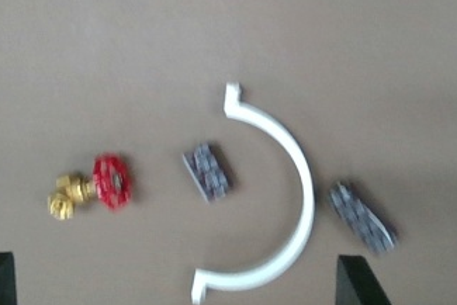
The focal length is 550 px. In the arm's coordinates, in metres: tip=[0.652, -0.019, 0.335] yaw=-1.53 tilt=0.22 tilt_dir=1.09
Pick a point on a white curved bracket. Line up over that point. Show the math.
White curved bracket: pixel (253, 277)
Spot straight below the gripper: (272, 154)
Gap right in the picture ≈ -0.016 m
Gap up in the picture ≈ -0.107 m
Picture right, in the arm's axes = (cos(yaw), sin(yaw)) = (cos(-1.53), sin(-1.53)) = (0.041, -0.999)
Picture up, in the arm's axes = (-sin(yaw), cos(yaw)) = (0.999, 0.041)
Move = gap right × picture right + gap up × picture up = -0.016 × (0.041, -0.999) + (-0.107) × (0.999, 0.041) = (-0.108, 0.012) m
Goal = tip + move = (0.652, -0.019) + (-0.108, 0.012) = (0.544, -0.007) m
Distance to move = √((-0.108)² + 0.012²) = 0.109 m
Lined up to begin with (within 0.02 m)? 0.109 ≥ 0.02, so no
